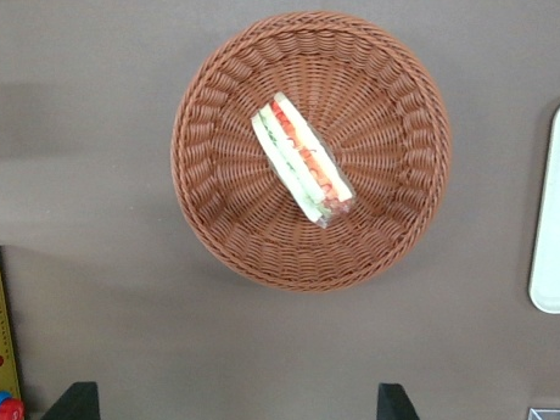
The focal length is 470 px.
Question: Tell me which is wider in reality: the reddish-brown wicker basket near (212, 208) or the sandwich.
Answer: the reddish-brown wicker basket

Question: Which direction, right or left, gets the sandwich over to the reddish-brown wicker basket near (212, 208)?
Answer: left

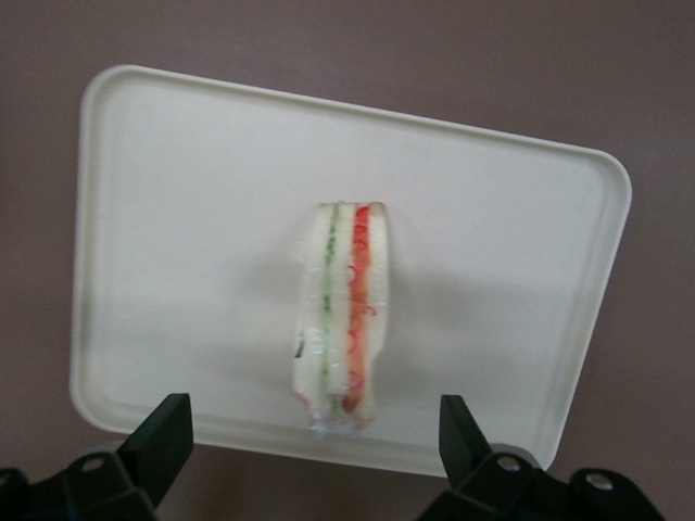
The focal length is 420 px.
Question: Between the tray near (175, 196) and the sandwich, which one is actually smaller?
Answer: the sandwich

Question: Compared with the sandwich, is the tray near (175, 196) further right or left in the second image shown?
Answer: left

